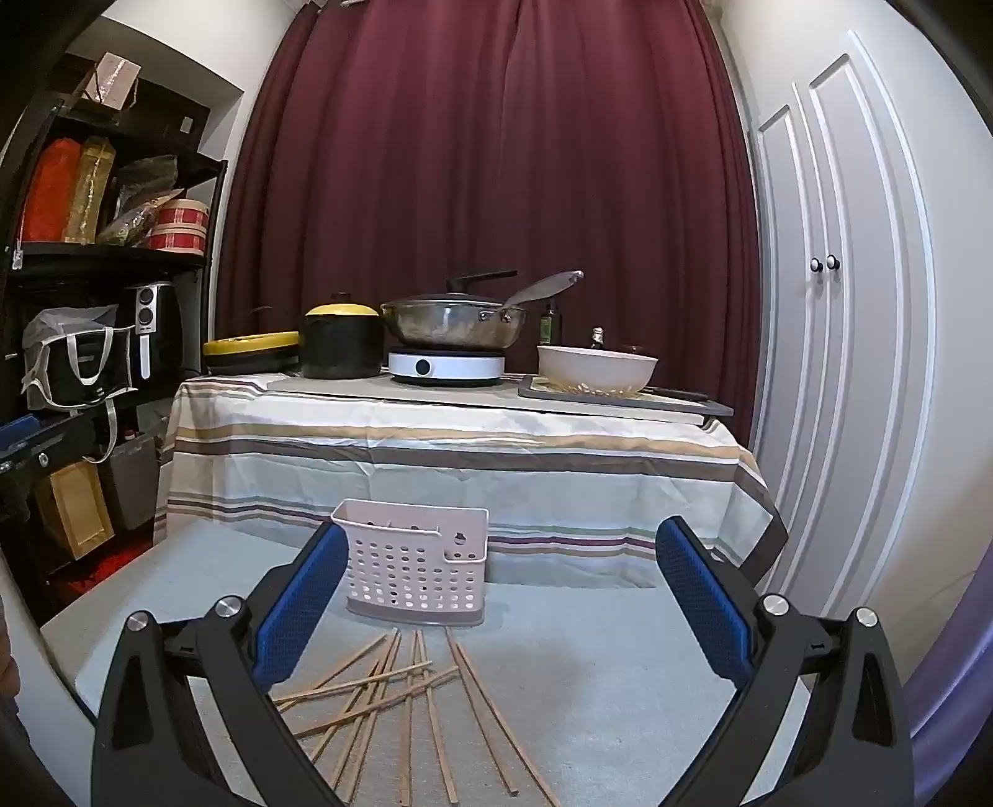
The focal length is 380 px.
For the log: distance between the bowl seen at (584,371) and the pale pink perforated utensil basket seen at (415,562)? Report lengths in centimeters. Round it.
41 centimeters
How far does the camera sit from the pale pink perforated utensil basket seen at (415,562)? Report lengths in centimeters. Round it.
Somewhere near 41 centimeters.
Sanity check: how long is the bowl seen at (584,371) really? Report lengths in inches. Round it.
Around 8 inches, longest side.
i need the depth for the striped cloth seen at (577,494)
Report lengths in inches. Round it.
I'd say 23 inches.
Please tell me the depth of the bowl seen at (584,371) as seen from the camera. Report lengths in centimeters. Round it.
63 centimeters from the camera.
